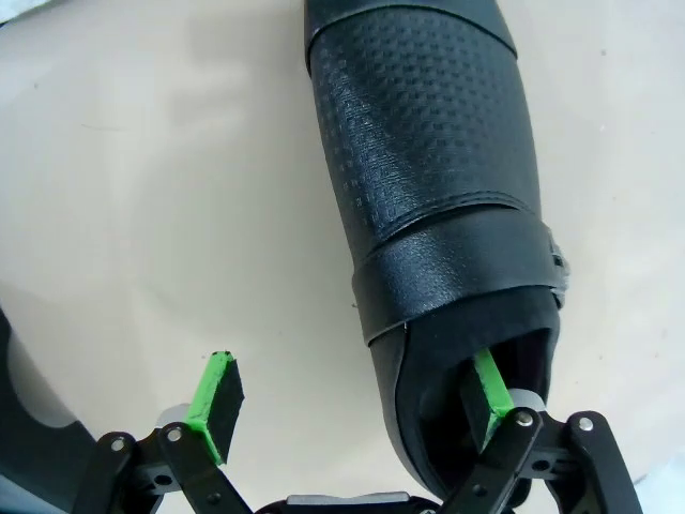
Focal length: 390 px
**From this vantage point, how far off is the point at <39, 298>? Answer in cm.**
The depth is 18cm.

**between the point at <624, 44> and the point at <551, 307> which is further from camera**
It would be the point at <624, 44>.

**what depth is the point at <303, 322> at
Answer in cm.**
I'd say 20cm.

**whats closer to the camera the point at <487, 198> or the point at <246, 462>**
It's the point at <487, 198>.

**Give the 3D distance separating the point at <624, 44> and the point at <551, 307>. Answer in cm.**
roughly 18cm

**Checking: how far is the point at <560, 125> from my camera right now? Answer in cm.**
I'd estimate 17cm.

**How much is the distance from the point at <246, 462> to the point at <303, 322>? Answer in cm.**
12cm

